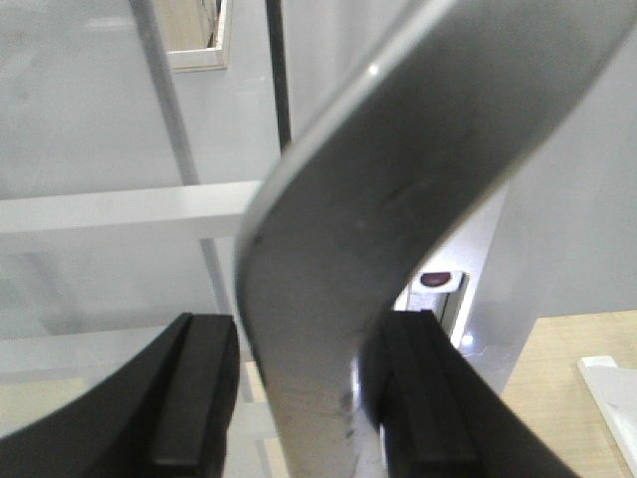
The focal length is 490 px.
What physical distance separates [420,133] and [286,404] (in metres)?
0.066

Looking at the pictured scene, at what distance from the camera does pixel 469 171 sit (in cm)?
6.4

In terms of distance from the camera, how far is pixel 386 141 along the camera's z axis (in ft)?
0.205

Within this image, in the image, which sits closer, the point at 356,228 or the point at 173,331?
the point at 356,228

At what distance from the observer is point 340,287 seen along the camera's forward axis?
0.078m

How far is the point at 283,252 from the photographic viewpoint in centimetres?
7.4

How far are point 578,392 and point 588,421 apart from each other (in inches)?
2.52

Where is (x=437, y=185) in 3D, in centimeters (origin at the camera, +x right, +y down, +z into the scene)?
(1.7, -0.4, 6.6)

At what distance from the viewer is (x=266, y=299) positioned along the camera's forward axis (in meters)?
0.080

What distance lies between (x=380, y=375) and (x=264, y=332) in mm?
27

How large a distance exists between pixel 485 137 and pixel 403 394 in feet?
0.153

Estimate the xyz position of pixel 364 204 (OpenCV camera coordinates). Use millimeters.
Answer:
(8, -2, 68)

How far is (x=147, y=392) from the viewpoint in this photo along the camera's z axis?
82mm

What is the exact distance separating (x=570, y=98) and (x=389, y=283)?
35 millimetres

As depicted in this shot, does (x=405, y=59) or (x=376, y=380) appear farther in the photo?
(x=376, y=380)

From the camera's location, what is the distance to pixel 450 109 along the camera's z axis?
2.38 inches

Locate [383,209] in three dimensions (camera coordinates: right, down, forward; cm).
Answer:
(1.1, -0.1, 6.8)

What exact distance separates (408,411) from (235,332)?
4.5 centimetres

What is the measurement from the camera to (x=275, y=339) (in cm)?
8.7

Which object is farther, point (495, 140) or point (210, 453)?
point (210, 453)

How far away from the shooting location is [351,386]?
0.314 feet
